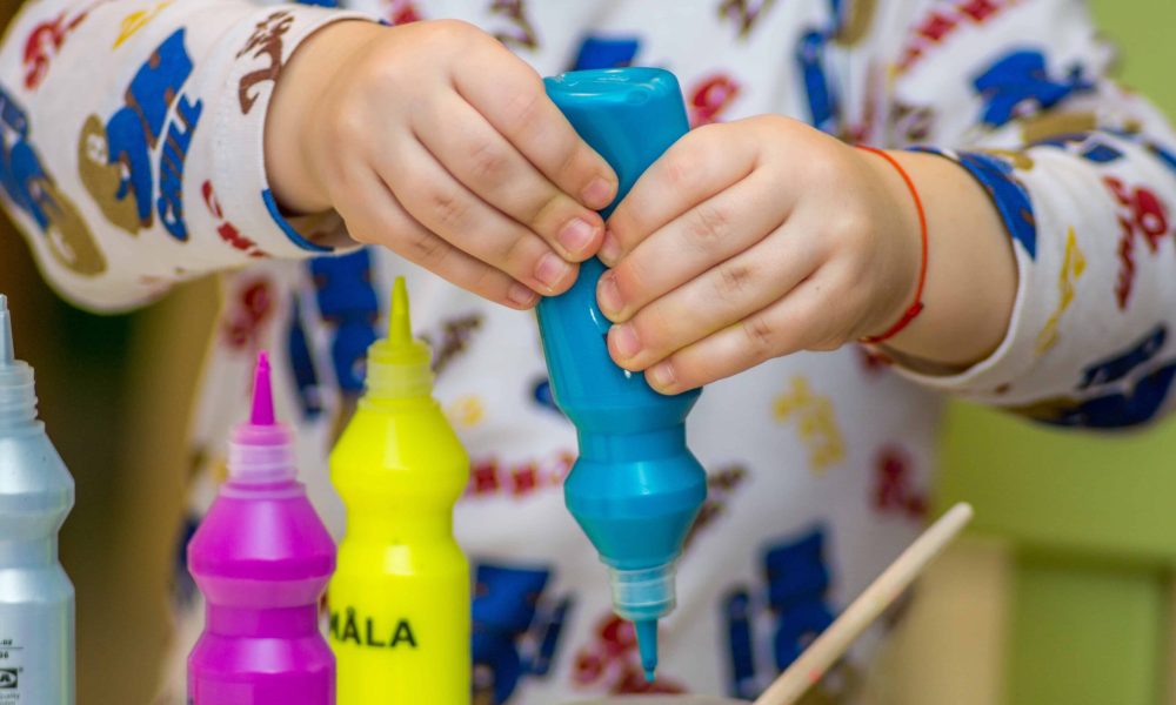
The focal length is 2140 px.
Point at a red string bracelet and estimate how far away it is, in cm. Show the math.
Pixel: (921, 269)
Edges: (895, 335), (897, 161)
Apparent span = √((897 - 895)² + (335 - 161)²) = 174 px
Real span ≈ 4.3 cm
Distance from the camera = focal length × real span / apparent span = 2140 × 4.3 / 174 = 52.9 cm
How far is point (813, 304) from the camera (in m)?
0.476
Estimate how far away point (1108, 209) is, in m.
0.602
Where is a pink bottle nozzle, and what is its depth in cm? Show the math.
Pixel: (261, 438)
Edges: (260, 483), (264, 350)
Apparent span = √((264 - 260)² + (483 - 350)²) = 133 px
Real span ≈ 2.9 cm
Distance from the camera = focal length × real span / apparent span = 2140 × 2.9 / 133 = 46.7 cm
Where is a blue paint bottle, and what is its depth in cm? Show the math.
Pixel: (609, 397)
Edges: (609, 73), (647, 675)
Apparent span = √((647 - 609)² + (675 - 73)²) = 603 px
Real span ≈ 12.9 cm
Distance from the camera = focal length × real span / apparent span = 2140 × 12.9 / 603 = 45.8 cm
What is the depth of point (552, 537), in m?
0.665
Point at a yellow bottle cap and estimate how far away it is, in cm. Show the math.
Pixel: (399, 356)
Edges: (398, 398), (401, 276)
Apparent span = √((401 - 398)² + (398 - 276)²) = 122 px
Real span ≈ 2.7 cm
Distance from the camera = focal length × real span / apparent span = 2140 × 2.7 / 122 = 47.4 cm
